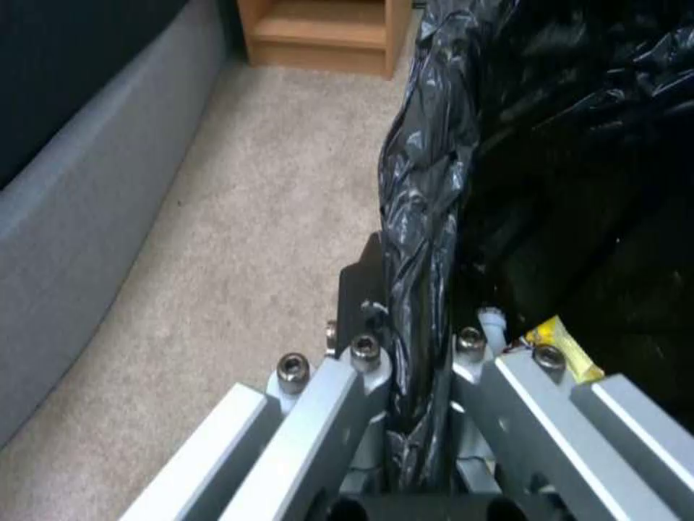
<question>Using depth, how far is point column 126, row 234 from point column 141, row 143, in inches?</question>
<answer>4</answer>
<question>Which is nearer to us in this shot, point column 30, row 327 or point column 137, row 276?</question>
<answer>point column 30, row 327</answer>
<question>Say which is more distant from the camera: point column 291, row 97 or point column 141, row 143.</question>
<answer>point column 291, row 97</answer>
<question>What's the distance to point column 23, row 393 from the camera position, in inches?</question>
<answer>16</answer>
